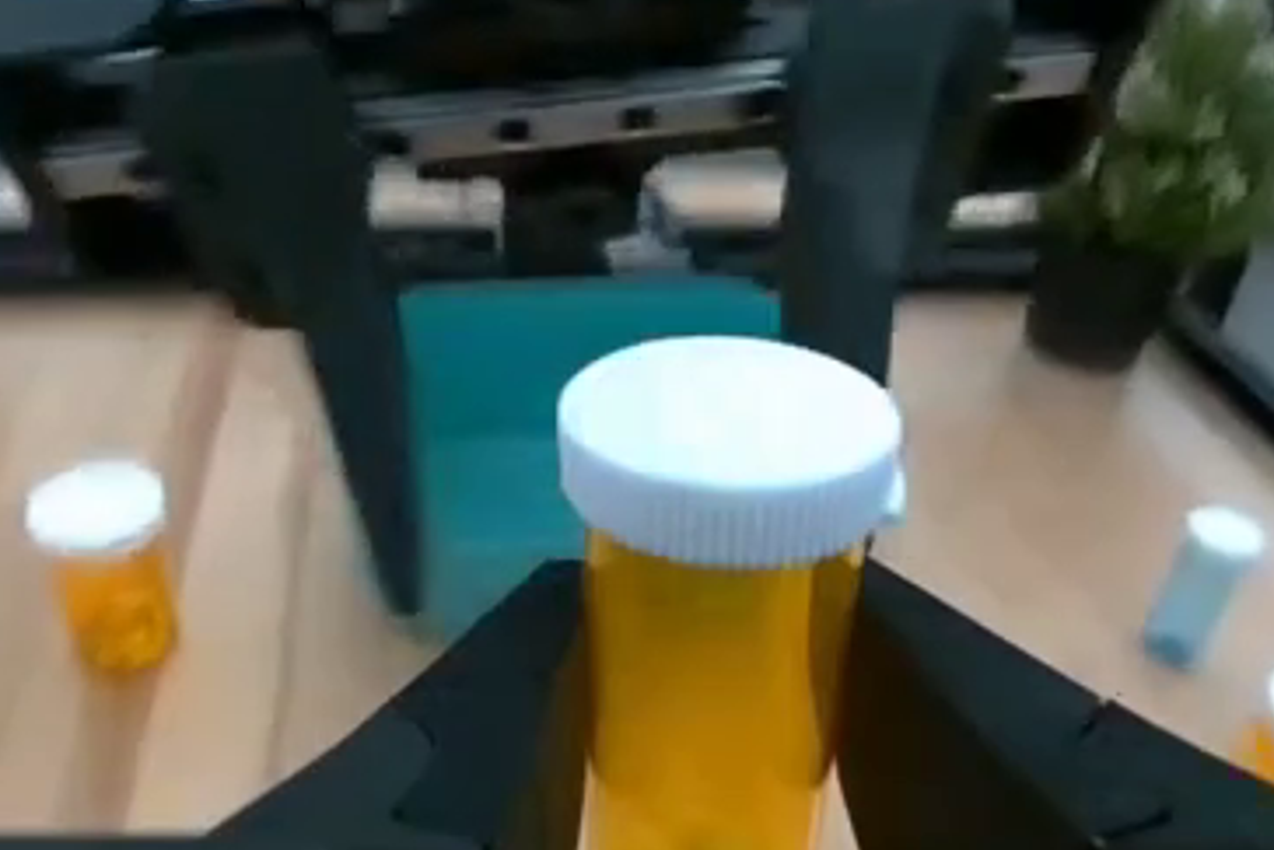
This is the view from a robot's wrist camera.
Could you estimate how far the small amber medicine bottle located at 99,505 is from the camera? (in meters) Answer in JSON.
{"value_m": 0.390}

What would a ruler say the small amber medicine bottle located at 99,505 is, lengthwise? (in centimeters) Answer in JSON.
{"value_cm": 7.8}

